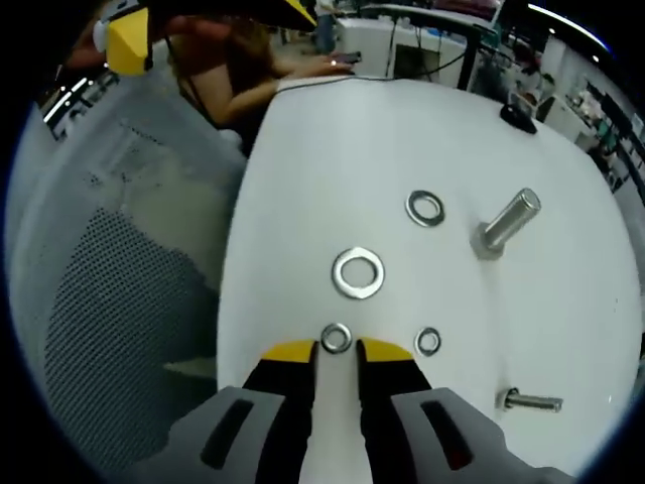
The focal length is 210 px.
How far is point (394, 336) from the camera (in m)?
0.124
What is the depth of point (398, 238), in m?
0.154
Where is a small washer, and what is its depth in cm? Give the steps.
Location: (336, 338)
Edge pixels: (320, 338), (352, 338)
Span in pixels = 352 − 320 = 32 px
Physical span ≈ 2.0 cm
Depth = focal length × physical span / span in pixels = 210 × 2.0 / 32 = 13.1 cm
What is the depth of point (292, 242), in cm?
15.7
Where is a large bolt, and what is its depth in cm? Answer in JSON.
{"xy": [504, 224], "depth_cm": 11.3}
